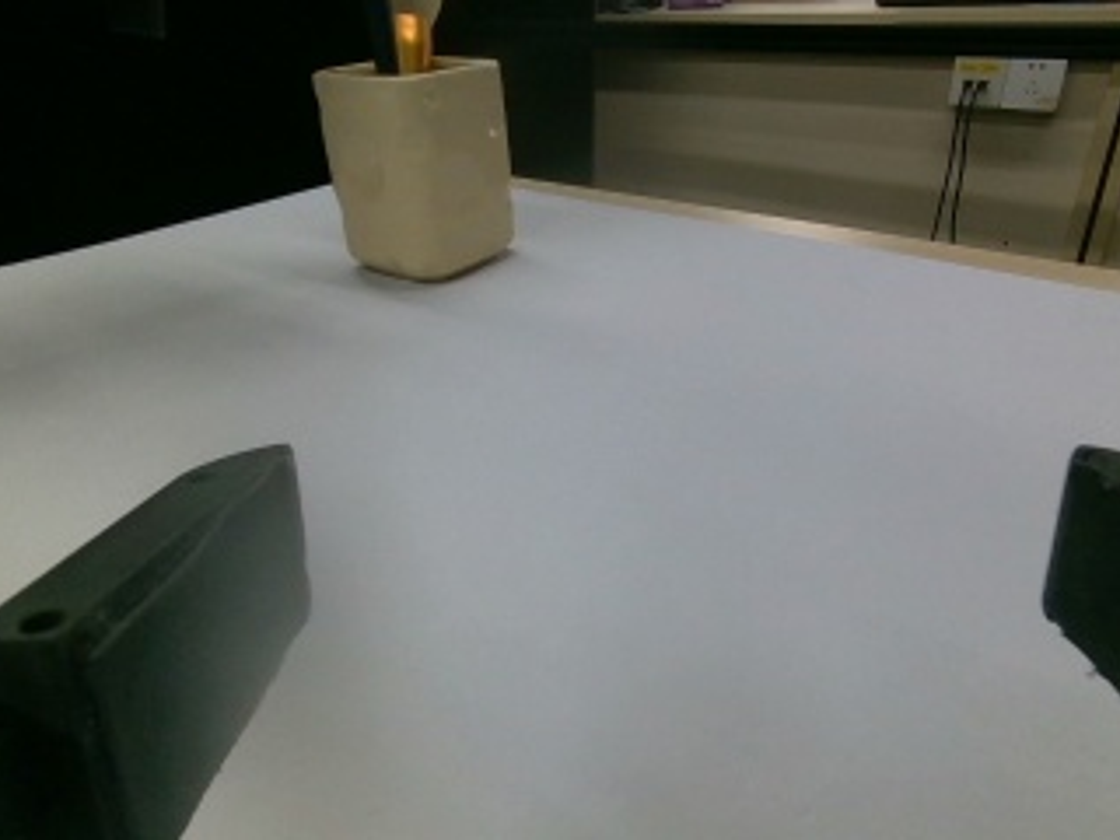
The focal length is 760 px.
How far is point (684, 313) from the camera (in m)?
0.379
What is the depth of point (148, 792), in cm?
6.0
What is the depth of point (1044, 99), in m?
1.254
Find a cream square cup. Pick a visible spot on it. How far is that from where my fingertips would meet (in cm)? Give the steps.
Where the fingertips would meet: pixel (664, 463), depth ≈ 11.2 cm
Cream square cup: pixel (411, 127), depth ≈ 38.3 cm
Ahead = object depth - fingertip depth = 38.3 - 11.2 = 27.1 cm
Right of the fingertips ≈ -10.6 cm
Down from the fingertips ≈ -15.4 cm
Distance = √(ahead² + right² + down²) = √(27.1² + (-10.6)² + (-15.4)²) = 32.9 cm
